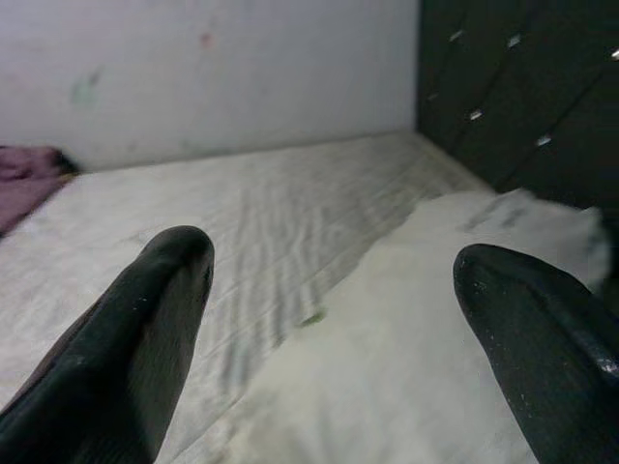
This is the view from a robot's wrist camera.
| estimated depth of point (x=484, y=176) | 1013 millimetres |
| true distance point (x=550, y=363) to point (x=218, y=215) | 1004 millimetres |
| 3D distance between point (x=484, y=176) and point (x=320, y=357) | 781 millimetres |
| Euclidean point (x=207, y=420)–point (x=371, y=253) | 321 millimetres |
| estimated depth of point (x=371, y=253) | 580 millimetres |
